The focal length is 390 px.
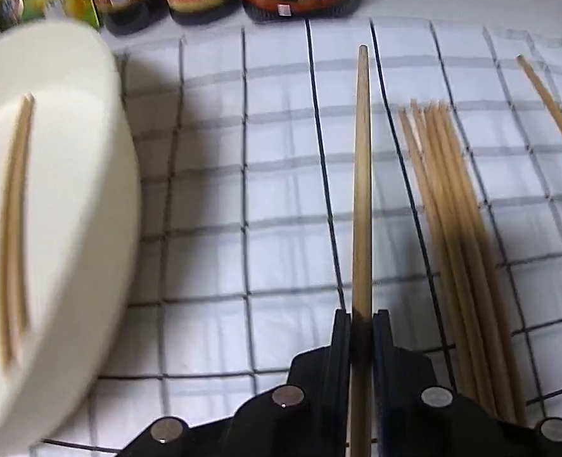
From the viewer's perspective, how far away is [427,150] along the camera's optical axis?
22.2 centimetres

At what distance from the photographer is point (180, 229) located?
21.7 centimetres

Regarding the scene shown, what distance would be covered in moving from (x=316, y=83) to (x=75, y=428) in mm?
262

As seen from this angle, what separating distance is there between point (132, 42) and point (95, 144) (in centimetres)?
15.1

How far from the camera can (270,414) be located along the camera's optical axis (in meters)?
0.07

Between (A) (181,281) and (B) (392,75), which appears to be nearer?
(A) (181,281)

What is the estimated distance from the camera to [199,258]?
0.21 metres

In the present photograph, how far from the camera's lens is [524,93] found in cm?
23.6

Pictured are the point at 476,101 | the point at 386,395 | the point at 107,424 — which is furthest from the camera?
the point at 476,101

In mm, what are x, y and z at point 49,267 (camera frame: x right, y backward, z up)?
(-130, -188, -21)

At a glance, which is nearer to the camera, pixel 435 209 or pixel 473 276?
pixel 473 276

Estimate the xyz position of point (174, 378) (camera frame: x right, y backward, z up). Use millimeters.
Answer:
(-56, -180, -74)

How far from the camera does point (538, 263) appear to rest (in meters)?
0.18

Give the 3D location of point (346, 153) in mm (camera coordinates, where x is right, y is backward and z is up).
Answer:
(39, -229, 45)

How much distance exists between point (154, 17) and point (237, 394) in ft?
1.07

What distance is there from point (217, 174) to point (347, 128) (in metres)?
0.09

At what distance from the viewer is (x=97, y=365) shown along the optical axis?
16.9 cm

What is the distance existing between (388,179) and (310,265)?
69 millimetres

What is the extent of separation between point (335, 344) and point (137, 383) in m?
0.13

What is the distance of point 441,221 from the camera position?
0.20 m

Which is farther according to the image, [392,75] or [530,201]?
[392,75]

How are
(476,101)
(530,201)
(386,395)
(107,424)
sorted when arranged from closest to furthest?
1. (386,395)
2. (107,424)
3. (530,201)
4. (476,101)

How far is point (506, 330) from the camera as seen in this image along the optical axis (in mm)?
170
